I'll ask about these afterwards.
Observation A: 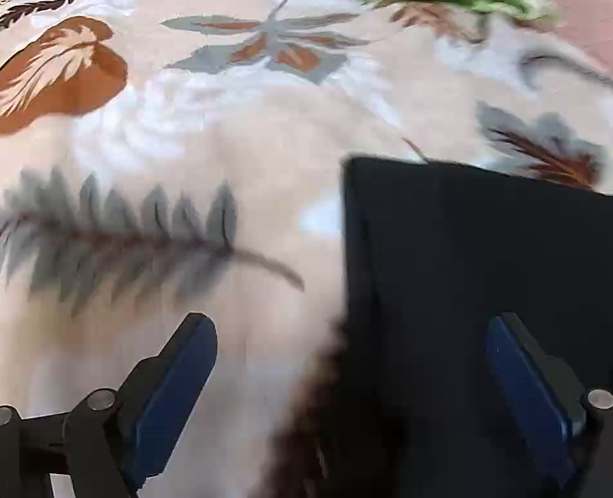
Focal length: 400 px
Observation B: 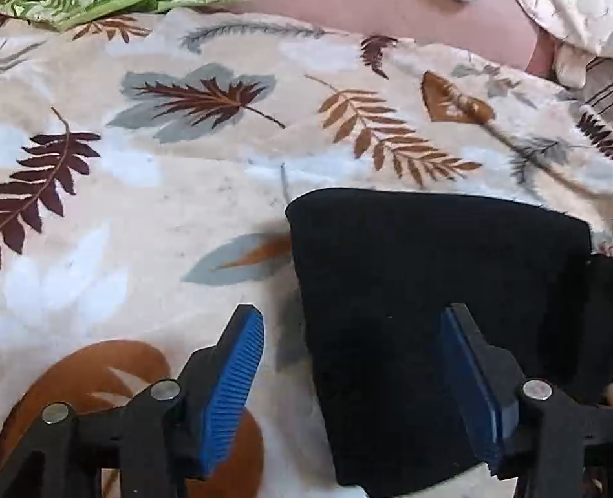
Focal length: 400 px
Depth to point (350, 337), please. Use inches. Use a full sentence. From where the picture was taken, point (350, 337) is about 6.8 inches away.
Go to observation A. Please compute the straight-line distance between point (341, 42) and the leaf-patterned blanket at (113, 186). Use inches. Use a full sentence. From point (341, 42) to the leaf-patterned blanket at (113, 186) it is 7.5 inches.
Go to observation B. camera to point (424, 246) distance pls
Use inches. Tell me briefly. Point (424, 246) has a depth from the camera of 8.1 inches.
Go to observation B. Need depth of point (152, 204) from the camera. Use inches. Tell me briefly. Point (152, 204) is at a depth of 9.4 inches.
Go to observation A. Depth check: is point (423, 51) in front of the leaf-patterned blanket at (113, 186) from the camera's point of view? no
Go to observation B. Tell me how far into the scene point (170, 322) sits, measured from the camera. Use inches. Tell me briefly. The photo places point (170, 322) at a depth of 7.5 inches.
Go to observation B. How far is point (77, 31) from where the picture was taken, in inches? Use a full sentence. Seen from the camera, point (77, 31) lies at a depth of 13.7 inches.
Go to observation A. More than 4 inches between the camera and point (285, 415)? yes
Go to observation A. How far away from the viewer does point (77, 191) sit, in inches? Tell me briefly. The camera is separated from point (77, 191) by 7.3 inches.
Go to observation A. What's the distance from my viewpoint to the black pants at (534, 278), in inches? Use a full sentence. The distance between the camera and the black pants at (534, 278) comes out to 8.0 inches.
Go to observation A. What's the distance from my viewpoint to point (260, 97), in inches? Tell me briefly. Point (260, 97) has a depth from the camera of 7.8 inches.
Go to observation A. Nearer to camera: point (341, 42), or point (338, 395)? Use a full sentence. Point (341, 42) and point (338, 395) differ in depth, and the closer of them is point (338, 395).
